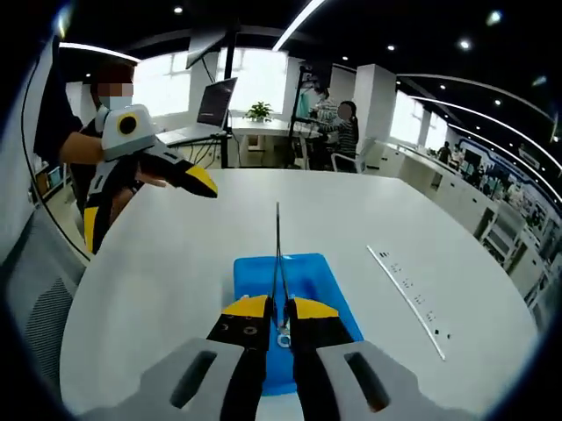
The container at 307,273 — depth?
256 millimeters
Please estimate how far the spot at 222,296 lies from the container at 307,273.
125 millimeters
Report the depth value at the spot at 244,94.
3389 millimeters
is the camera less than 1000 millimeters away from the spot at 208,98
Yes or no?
yes
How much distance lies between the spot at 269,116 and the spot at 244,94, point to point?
1236 millimeters
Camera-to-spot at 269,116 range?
2862 millimeters
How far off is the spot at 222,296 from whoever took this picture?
228 millimeters
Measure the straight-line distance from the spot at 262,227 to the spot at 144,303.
262 millimeters
